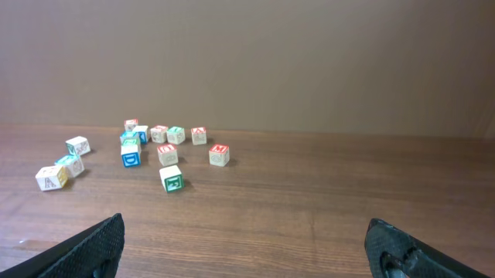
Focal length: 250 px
1. A lid slides in horizontally and hides the arch-letter cube at x=219, y=150 only after hiding the pale cube at x=78, y=144. From which side of the image does it enter: right or left?
left
2. If the image were rotated 90 degrees clockwise, would the pale cube at x=78, y=144 be below or above the arch-letter cube at x=219, y=150?
above
